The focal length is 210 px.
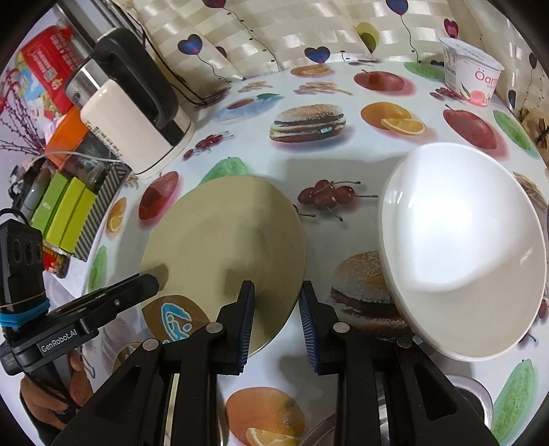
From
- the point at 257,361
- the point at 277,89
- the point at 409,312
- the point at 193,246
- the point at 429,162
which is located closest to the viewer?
the point at 409,312

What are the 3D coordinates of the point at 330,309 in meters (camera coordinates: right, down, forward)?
(0.026, 0.036, 0.091)

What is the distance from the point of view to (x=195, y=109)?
14.83 inches

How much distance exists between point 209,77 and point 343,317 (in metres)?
0.478

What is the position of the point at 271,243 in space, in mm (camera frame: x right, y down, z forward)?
(-2, 7, 139)

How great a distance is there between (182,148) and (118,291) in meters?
0.257

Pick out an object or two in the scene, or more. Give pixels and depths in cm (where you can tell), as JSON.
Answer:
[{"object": "bowl", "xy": [463, 247]}, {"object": "table", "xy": [309, 165], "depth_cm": 19.9}, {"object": "plate", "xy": [223, 240], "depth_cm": 15.8}]

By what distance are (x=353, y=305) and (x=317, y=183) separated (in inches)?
4.36

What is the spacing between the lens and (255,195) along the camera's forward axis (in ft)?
0.517

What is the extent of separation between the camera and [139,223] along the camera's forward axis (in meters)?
0.259

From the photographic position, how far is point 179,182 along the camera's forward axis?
0.861ft

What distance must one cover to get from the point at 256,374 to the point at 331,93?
34.1 centimetres

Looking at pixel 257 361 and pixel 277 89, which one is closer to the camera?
pixel 257 361

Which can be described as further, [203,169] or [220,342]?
[203,169]

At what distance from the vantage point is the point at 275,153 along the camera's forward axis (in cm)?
22.1

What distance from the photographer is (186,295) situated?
147 mm

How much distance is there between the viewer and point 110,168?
36.1 centimetres

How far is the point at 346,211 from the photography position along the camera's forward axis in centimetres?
16.5
